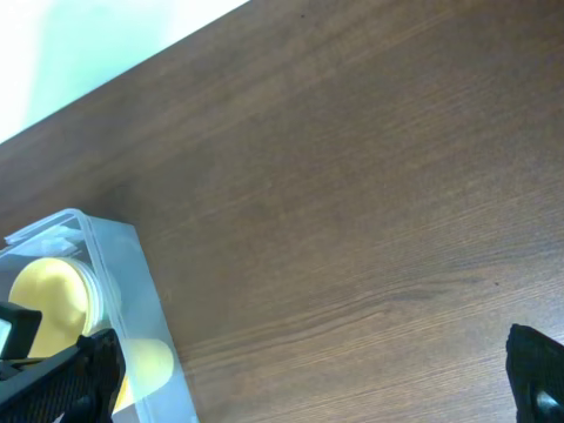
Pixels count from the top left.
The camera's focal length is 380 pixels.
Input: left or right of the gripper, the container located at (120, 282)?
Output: Left
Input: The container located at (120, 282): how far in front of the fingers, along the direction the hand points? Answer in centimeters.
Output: 27.7 cm
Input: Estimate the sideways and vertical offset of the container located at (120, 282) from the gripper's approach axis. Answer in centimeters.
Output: Left 20.8 cm / down 17.7 cm
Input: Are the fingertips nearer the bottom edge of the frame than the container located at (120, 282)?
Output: Yes
